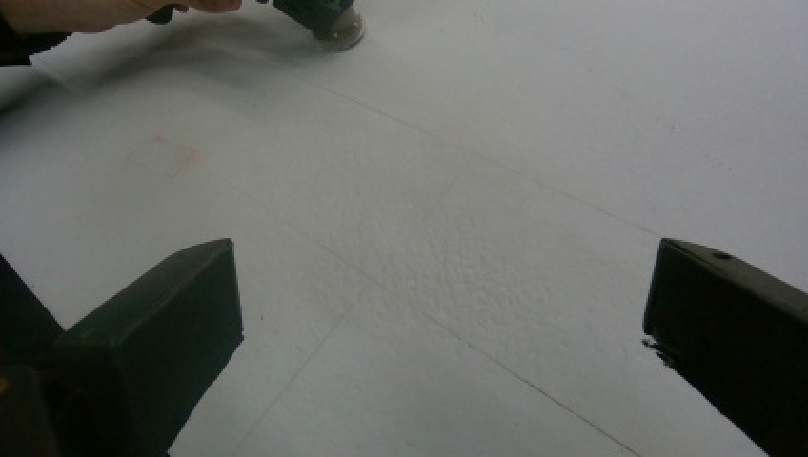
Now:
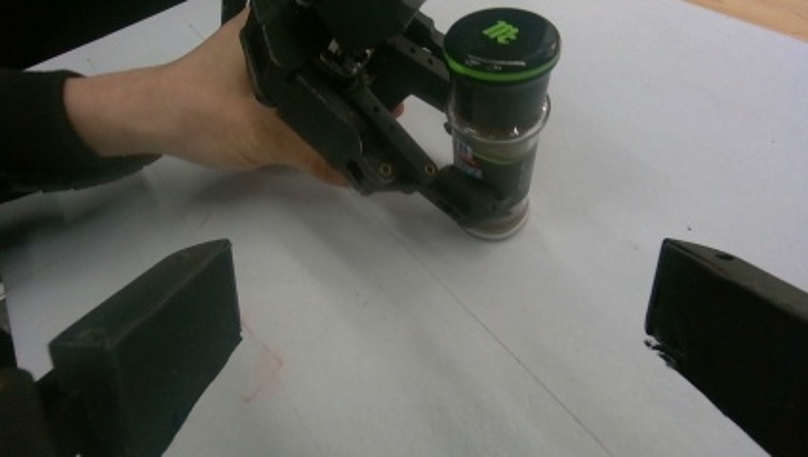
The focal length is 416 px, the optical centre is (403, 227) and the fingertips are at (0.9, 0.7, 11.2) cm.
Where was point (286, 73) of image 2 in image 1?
out of view
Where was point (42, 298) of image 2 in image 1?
out of view
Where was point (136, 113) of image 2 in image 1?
out of view
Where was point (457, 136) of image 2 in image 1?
out of view
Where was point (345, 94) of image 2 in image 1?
out of view
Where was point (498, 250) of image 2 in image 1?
[347, 54]
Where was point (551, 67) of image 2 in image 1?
out of view
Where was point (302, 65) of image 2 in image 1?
out of view
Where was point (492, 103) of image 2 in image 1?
out of view
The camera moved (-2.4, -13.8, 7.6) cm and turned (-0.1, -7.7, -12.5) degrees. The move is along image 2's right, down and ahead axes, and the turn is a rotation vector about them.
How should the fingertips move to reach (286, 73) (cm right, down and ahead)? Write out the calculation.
In image 1: out of view, so can't triangulate
Estimated depth ≈ 15.0 cm
Right of the camera = (x − centre x) × depth / focal length = (286 − 403) × 15.0 / 416 = -4.2 cm
Down from the camera = (y − centre y) × depth / focal length = (73 − 227) × 15.0 / 416 = -5.6 cm
From the fingertips = (right, down, depth) − fingertips = (-4.2, -5.6, 15.0) − (0.9, 0.7, 11.2) = (-5.1, -6.3, 3.8) cm
Between the fingers? no
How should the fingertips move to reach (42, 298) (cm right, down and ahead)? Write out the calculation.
In image 1: out of view, so can't triangulate
Estimated depth ≈ 23.9 cm
Right of the camera ≈ -21.0 cm
Down from the camera ≈ 4.1 cm
From the fingertips = (right, down, depth) − fingertips = (-21.0, 4.1, 23.9) − (0.9, 0.7, 11.2) = (-21.9, 3.4, 12.7) cm
Between the fingers? no
